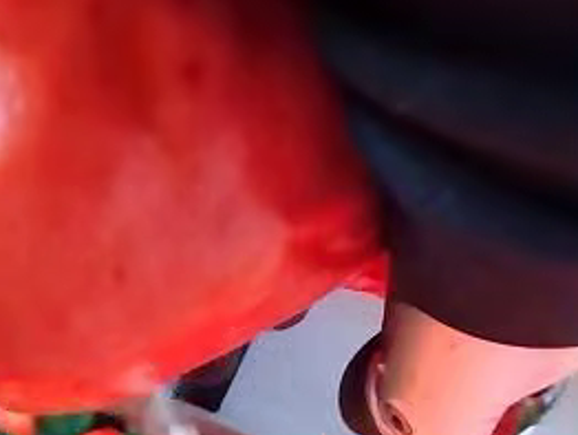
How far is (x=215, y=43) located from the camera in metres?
0.071

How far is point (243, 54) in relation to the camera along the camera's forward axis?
0.071m

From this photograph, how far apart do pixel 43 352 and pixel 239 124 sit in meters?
0.033

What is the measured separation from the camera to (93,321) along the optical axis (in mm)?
72

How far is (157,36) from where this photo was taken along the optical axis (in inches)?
2.75

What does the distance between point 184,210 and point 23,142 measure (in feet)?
0.059

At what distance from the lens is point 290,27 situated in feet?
0.237

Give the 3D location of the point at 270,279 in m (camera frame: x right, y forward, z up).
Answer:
(-0.002, 0.076, -0.007)

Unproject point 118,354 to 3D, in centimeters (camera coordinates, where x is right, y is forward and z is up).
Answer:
(-1.9, 7.3, -1.6)

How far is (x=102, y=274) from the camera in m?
0.070

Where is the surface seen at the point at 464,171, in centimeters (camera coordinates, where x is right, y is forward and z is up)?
(1.6, 7.0, 0.4)

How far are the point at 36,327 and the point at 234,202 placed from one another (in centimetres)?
2.6

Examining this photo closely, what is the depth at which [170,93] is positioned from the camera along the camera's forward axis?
0.070m

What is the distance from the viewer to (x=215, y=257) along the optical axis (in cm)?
7.3

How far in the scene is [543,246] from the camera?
7.0 cm
